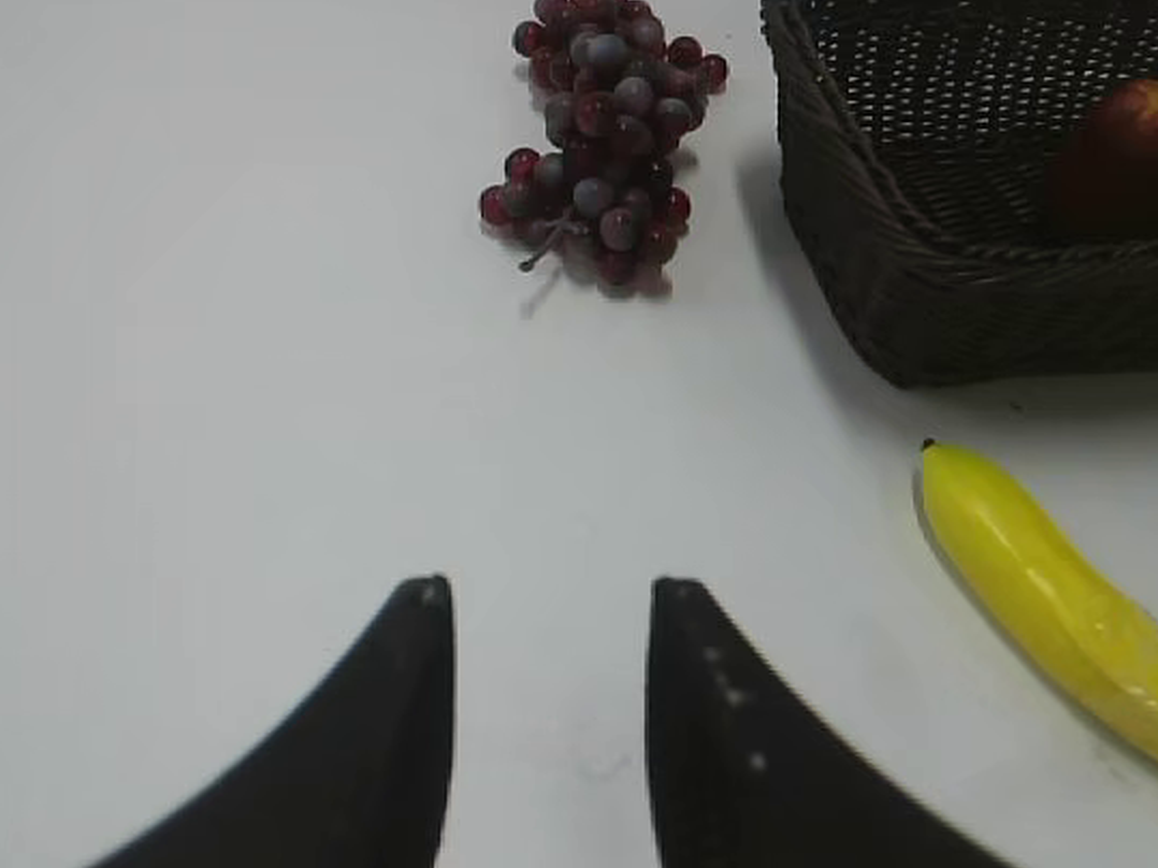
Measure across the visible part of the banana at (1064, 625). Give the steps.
Actual span ~ 3.8 cm
Edge pixels: (1030, 663), (1107, 579)
Apparent span = sqrt((1107 - 1030)**2 + (663 - 579)**2) = 114 px
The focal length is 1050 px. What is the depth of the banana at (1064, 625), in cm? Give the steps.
Distance from the camera = focal length * actual span / apparent span = 1050 * 3.8 / 114 = 35.0 cm
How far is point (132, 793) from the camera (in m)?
0.308
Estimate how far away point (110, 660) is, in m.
0.331
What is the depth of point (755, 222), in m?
0.510
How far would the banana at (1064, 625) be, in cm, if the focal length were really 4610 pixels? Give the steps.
Distance from the camera = focal length * actual span / apparent span = 4610 * 3.8 / 114 = 153.7 cm
